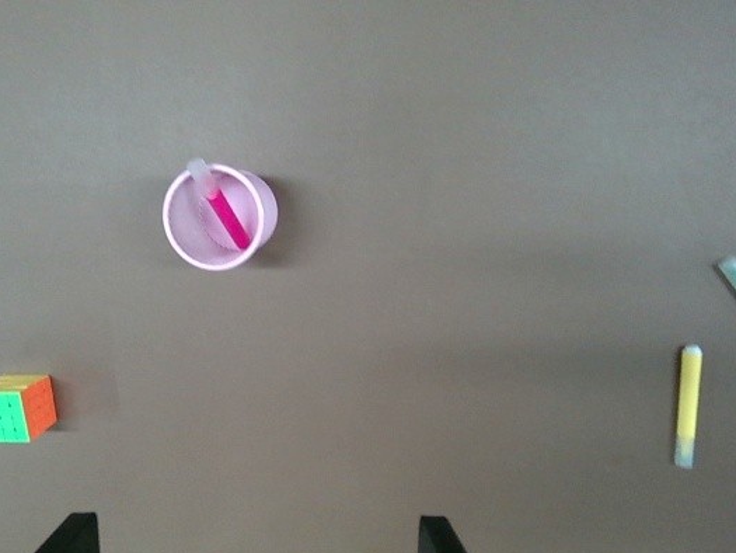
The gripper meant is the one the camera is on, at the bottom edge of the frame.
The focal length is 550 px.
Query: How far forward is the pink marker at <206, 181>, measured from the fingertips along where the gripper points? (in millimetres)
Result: 311 mm
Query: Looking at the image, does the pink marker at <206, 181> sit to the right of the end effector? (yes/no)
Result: No
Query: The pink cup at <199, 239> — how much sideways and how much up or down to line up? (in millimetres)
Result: Left by 82 mm / up by 131 mm
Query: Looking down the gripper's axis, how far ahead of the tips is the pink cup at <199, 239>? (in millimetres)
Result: 383 mm
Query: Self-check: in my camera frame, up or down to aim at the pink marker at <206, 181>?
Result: Up
